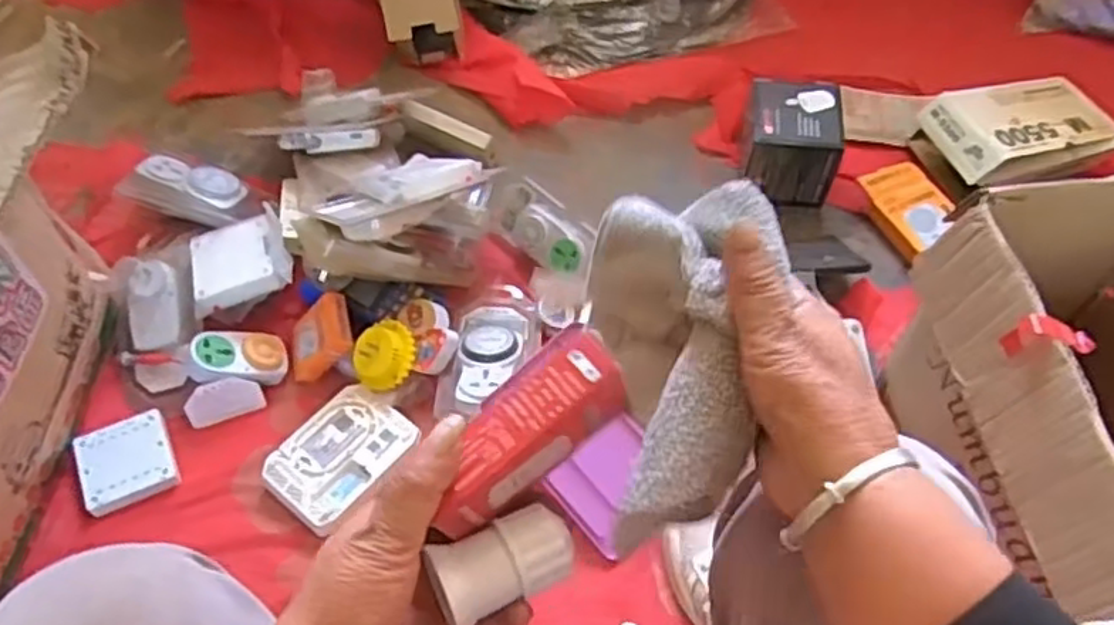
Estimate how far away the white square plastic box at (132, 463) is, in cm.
85.3
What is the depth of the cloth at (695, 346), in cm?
38.8
